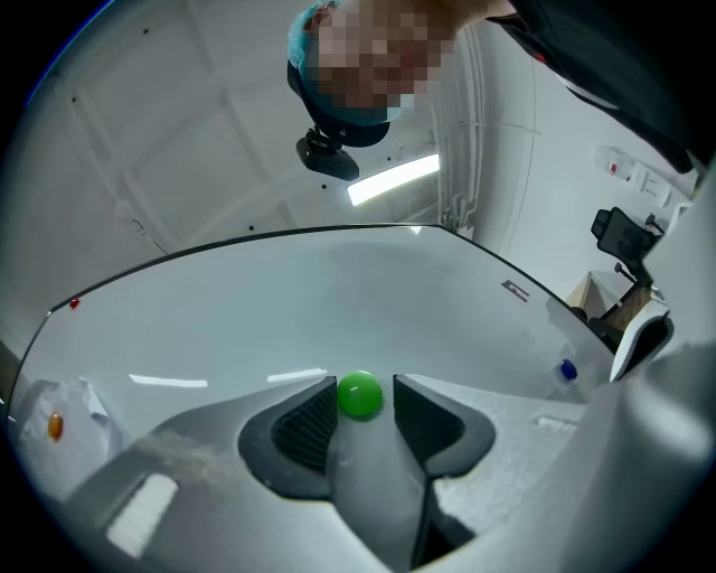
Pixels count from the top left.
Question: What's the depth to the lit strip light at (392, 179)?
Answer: 1468 mm.

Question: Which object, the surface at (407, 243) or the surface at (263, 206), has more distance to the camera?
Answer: The surface at (263, 206) lies farther out.

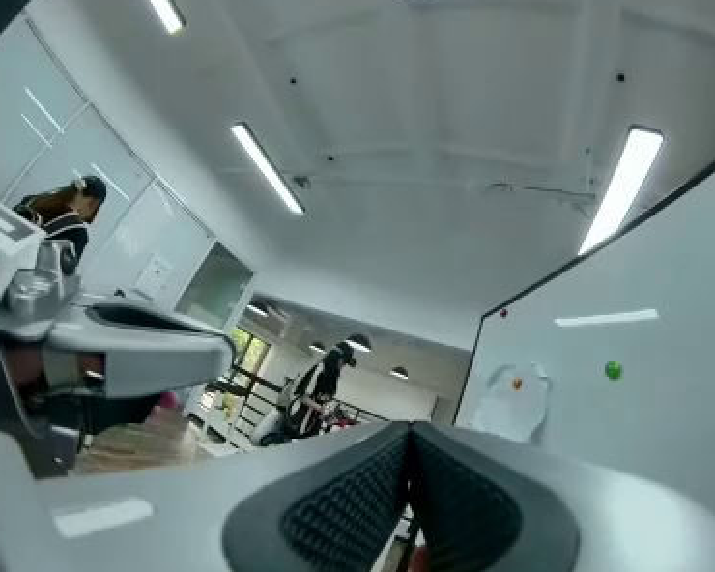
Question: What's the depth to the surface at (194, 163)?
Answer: 4031 mm.

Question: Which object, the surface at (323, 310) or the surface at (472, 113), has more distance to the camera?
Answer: The surface at (323, 310) lies farther out.

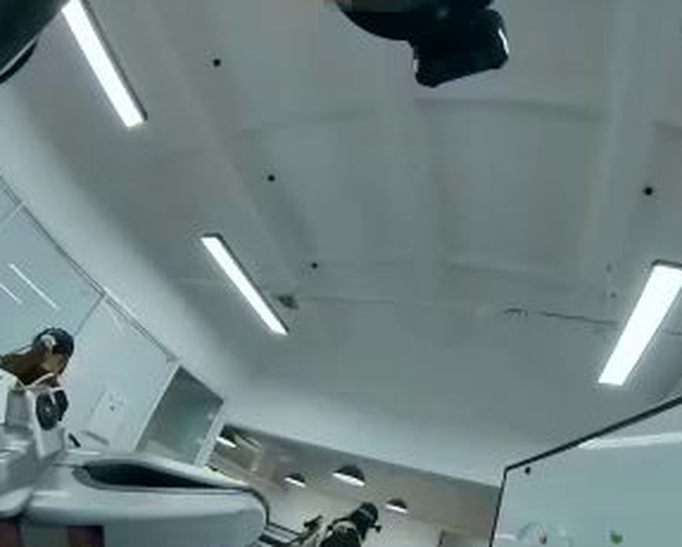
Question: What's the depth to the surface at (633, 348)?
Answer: 1763 mm.

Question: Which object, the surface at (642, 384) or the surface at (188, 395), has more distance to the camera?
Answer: The surface at (188, 395) lies farther out.

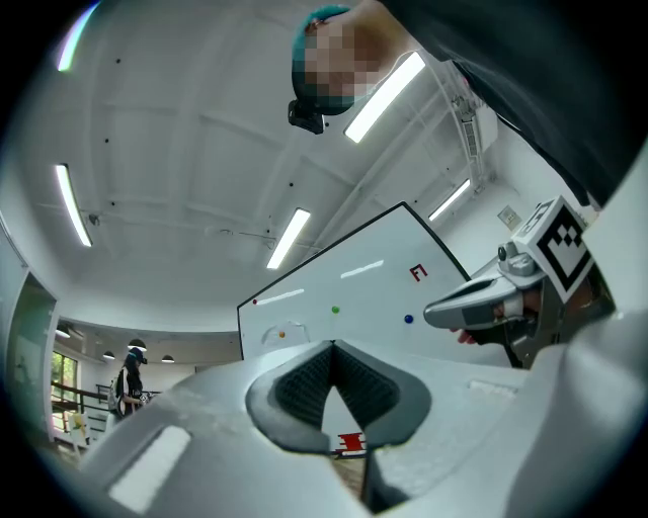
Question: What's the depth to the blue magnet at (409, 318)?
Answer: 480 mm.

